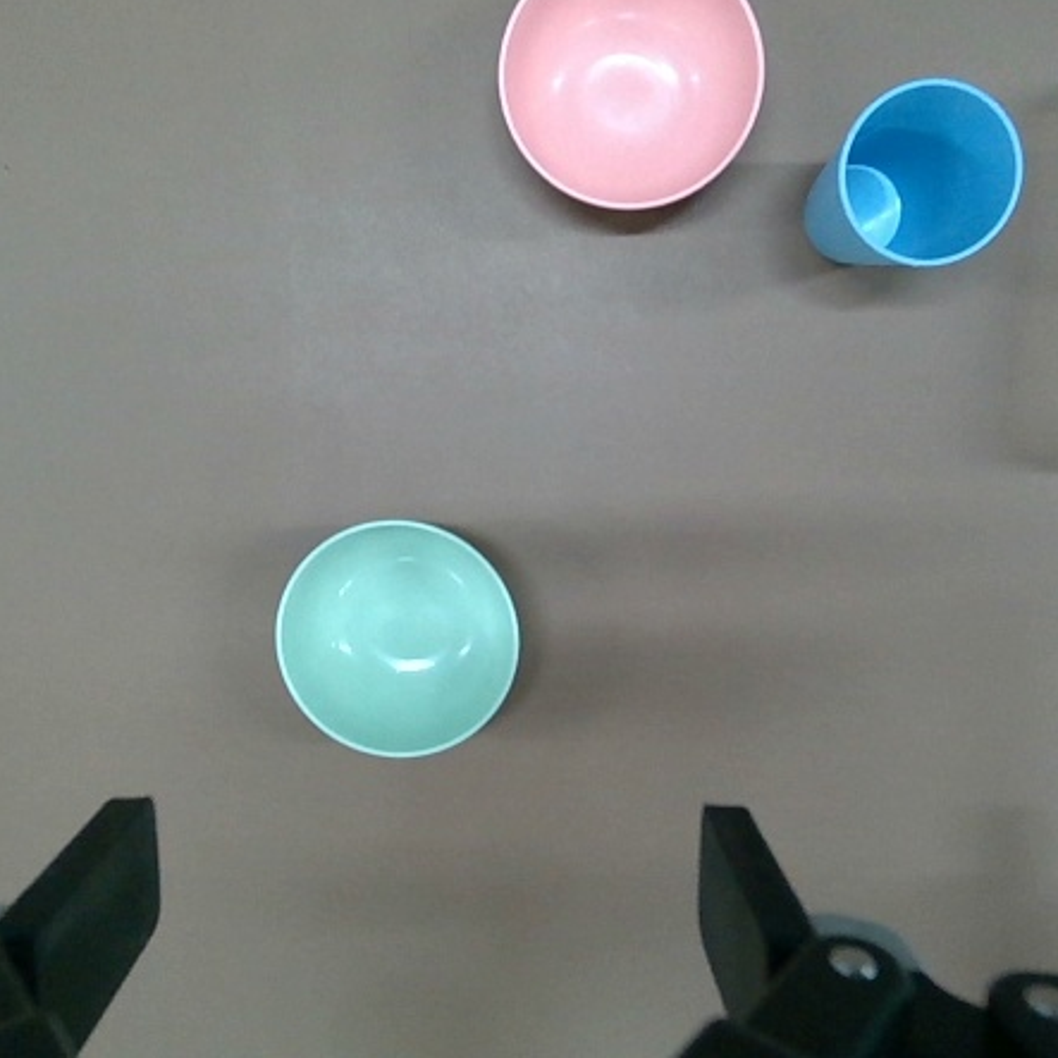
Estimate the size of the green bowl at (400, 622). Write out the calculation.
Physical size ≈ 13.4 cm
Edge pixels: (278, 638), (517, 638)
Size in pixels = 517 − 278 = 239 px
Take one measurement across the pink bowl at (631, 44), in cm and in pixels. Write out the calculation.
Physical size ≈ 13.6 cm
Edge pixels: (500, 72), (763, 72)
Size in pixels = 763 − 500 = 263 px
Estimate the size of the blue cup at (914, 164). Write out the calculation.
Physical size ≈ 9.3 cm
Edge pixels: (914, 82), (914, 266)
Size in pixels = 266 − 82 = 184 px
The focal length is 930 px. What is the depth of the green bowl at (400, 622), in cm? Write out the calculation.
Depth = focal length × physical size ÷ size in pixels = 930 × 13.4 ÷ 239 = 52.1 cm
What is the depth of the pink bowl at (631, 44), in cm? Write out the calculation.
Depth = focal length × physical size ÷ size in pixels = 930 × 13.6 ÷ 263 = 48.1 cm
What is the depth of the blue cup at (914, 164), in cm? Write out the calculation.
Depth = focal length × physical size ÷ size in pixels = 930 × 9.3 ÷ 184 = 47.0 cm
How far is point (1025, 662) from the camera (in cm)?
55.1
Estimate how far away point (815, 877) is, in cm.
57.1
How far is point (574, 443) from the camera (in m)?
0.548
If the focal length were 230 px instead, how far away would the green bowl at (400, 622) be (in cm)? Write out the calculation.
Depth = focal length × physical size ÷ size in pixels = 230 × 13.4 ÷ 239 = 12.9 cm
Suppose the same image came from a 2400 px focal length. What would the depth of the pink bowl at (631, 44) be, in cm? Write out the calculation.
Depth = focal length × physical size ÷ size in pixels = 2400 × 13.6 ÷ 263 = 124.1 cm
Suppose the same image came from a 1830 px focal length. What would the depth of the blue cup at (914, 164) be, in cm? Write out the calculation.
Depth = focal length × physical size ÷ size in pixels = 1830 × 9.3 ÷ 184 = 92.5 cm
